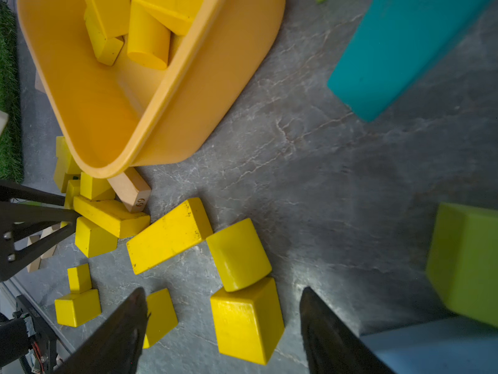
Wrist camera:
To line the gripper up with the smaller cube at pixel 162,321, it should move 5 centimetres left and 8 centimetres down.
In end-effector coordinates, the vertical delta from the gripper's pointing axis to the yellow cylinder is 10 centimetres up.
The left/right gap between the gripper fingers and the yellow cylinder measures 5 centimetres left.
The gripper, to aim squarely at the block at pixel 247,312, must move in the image down.
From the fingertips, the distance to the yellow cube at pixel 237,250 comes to 3 centimetres.
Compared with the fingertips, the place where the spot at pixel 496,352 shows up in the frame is lower.
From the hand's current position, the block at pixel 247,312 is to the right.
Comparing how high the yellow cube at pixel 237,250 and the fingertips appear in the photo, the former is higher.
